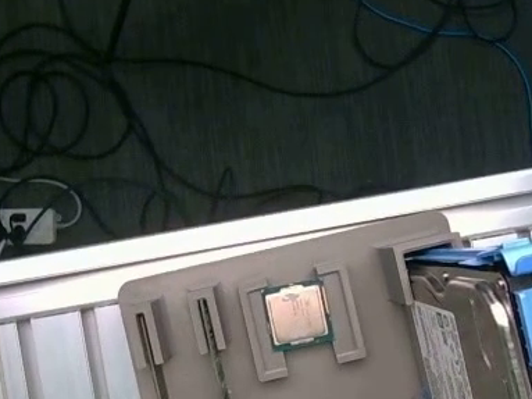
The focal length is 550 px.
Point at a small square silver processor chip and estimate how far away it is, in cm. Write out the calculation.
Location: (295, 306)
Edge pixels: (291, 283), (303, 345)
Apparent span = sqrt((303 - 291)^2 + (345 - 283)^2) = 63 px
Physical span ≈ 3.7 cm
Distance = focal length * physical span / apparent span = 550 * 3.7 / 63 = 32.3 cm
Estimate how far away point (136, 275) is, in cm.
33.8
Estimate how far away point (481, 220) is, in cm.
34.7
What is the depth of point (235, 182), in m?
1.140
